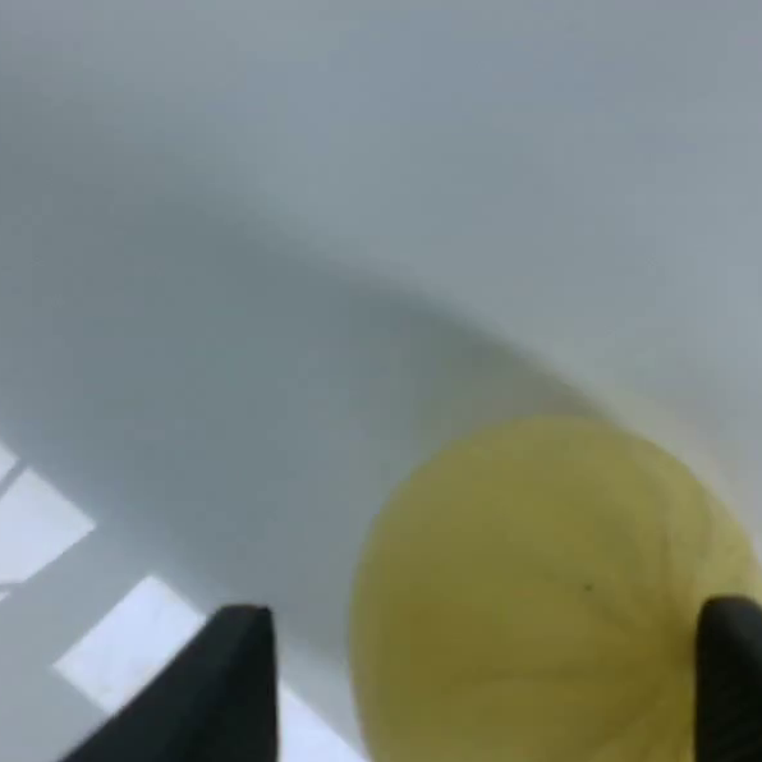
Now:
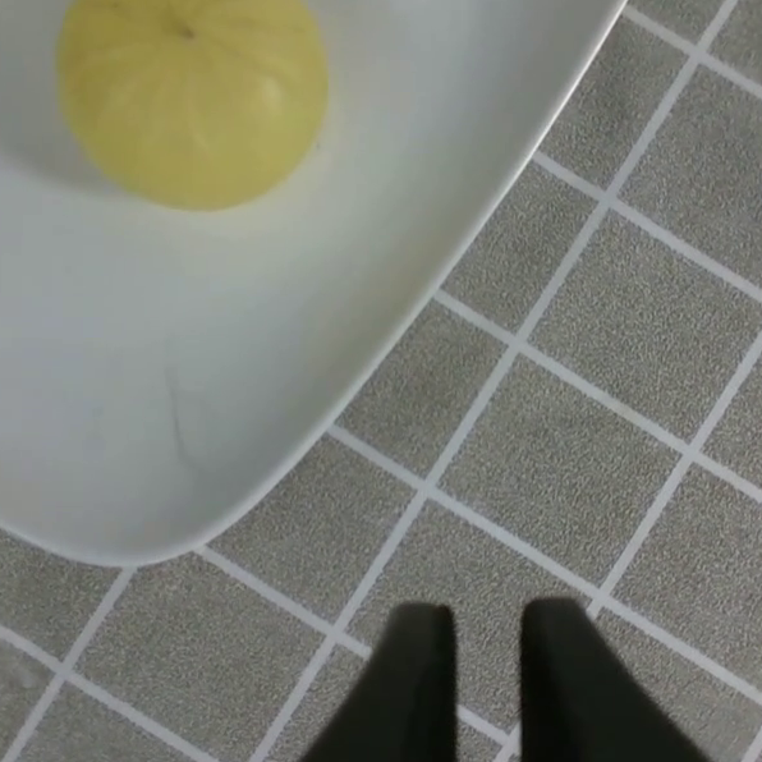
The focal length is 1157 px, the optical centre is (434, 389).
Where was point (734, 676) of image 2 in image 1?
out of view
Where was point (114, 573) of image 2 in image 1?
out of view
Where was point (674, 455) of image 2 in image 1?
out of view
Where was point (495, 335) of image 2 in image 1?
out of view
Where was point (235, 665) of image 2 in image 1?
out of view
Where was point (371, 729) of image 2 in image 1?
on the gripper
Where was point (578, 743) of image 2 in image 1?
on the gripper
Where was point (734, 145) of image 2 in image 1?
out of view
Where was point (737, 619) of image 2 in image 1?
out of view
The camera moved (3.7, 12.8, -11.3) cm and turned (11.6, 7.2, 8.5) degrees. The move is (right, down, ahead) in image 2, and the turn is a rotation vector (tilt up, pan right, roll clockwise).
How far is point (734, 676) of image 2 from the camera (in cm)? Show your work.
Same point in image 1: out of view, so can't triangulate
Estimated depth: about 27.3 cm
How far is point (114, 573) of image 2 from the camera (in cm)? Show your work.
Same point in image 1: out of view, so can't triangulate
Estimated depth: about 27.5 cm
